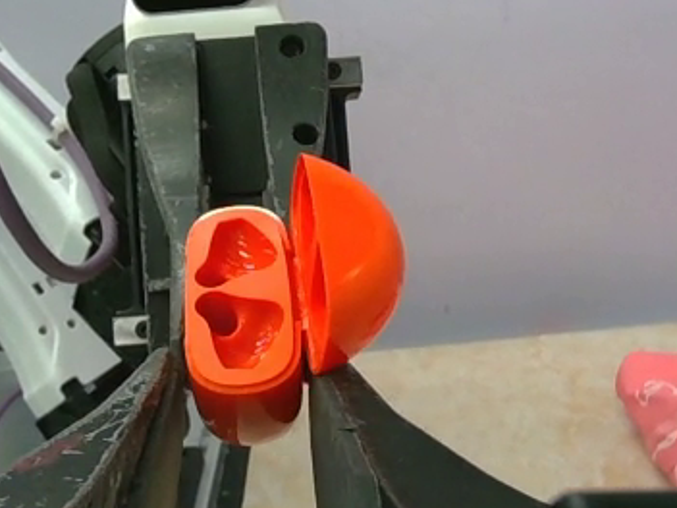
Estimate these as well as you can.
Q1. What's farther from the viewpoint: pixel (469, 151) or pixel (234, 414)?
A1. pixel (469, 151)

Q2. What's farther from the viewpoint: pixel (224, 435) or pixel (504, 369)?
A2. pixel (504, 369)

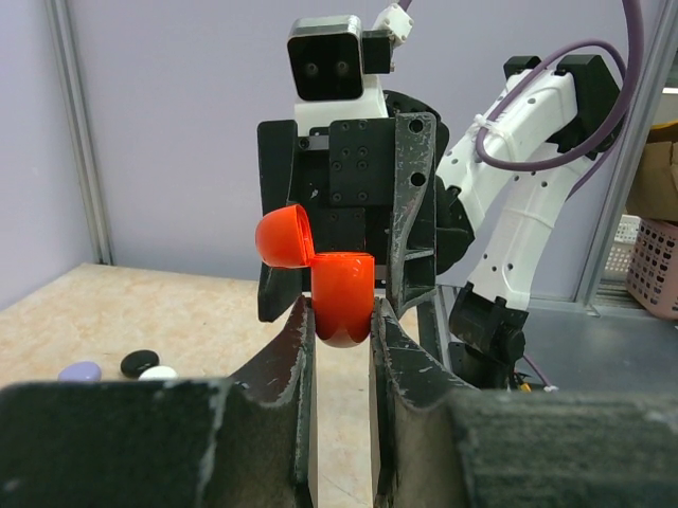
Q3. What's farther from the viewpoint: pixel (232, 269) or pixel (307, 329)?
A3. pixel (232, 269)

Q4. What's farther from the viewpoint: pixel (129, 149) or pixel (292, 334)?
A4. pixel (129, 149)

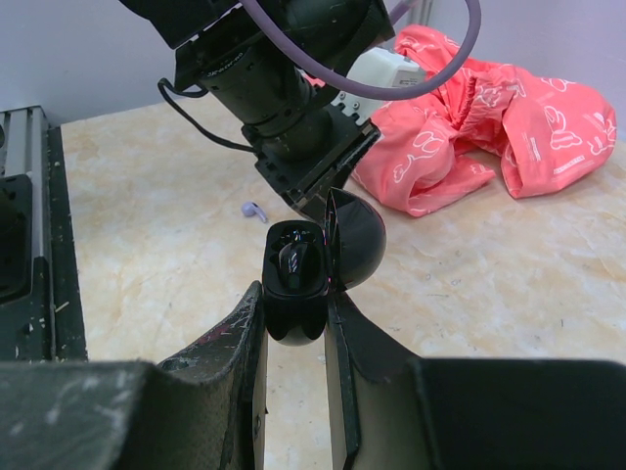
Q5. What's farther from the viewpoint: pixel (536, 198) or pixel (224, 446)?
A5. pixel (536, 198)

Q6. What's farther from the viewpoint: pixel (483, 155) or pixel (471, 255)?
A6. pixel (483, 155)

